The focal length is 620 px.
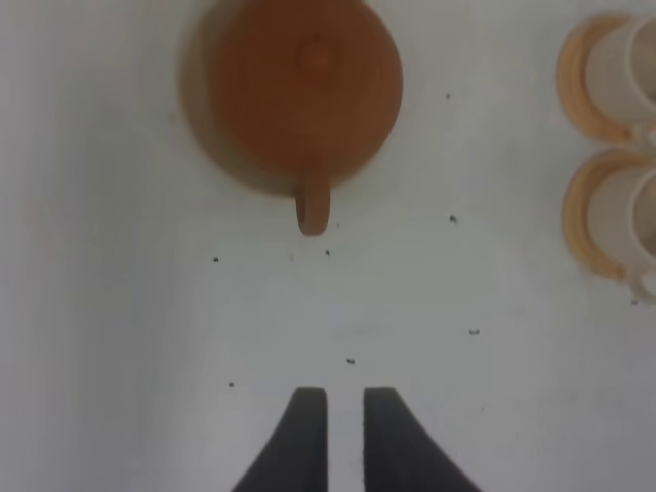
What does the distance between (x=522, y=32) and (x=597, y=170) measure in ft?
0.296

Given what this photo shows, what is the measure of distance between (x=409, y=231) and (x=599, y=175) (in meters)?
0.119

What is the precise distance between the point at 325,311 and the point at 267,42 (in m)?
0.140

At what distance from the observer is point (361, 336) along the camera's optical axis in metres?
0.338

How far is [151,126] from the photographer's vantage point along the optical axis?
318 mm

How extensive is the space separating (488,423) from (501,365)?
34mm

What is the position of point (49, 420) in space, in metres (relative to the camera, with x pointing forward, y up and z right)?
(0.315, -0.088, -0.139)

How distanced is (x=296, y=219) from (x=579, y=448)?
0.210m

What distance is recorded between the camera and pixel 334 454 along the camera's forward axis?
13.33 inches

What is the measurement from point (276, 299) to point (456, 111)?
0.143m

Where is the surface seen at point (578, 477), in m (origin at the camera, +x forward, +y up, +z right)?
(0.363, -0.135, 0.145)

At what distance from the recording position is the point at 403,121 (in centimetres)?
34.0

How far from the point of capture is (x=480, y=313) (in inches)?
13.73

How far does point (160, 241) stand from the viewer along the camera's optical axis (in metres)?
0.321

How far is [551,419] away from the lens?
14.13 inches

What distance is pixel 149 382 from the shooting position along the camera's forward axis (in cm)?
32.2

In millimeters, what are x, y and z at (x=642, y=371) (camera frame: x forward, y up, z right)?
(366, -74, 183)

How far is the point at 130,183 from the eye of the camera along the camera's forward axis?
1.042 ft
